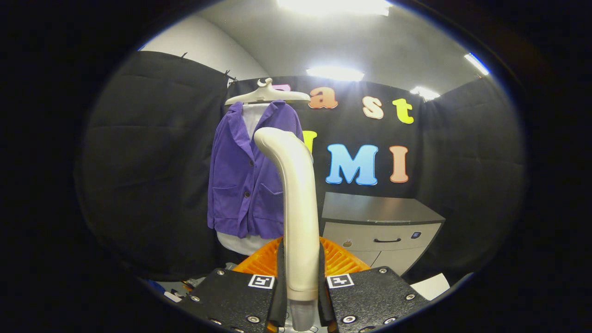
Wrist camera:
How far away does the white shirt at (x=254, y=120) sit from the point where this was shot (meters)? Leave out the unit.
0.542
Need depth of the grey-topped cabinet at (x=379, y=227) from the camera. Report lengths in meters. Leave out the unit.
0.441
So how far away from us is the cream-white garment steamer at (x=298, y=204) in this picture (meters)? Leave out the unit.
0.122
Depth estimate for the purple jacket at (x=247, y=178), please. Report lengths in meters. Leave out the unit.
0.508
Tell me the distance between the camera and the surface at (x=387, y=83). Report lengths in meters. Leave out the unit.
2.554
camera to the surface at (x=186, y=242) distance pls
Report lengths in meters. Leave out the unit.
0.781
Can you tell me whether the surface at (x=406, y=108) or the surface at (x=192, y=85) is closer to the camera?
surface at (x=192, y=85)
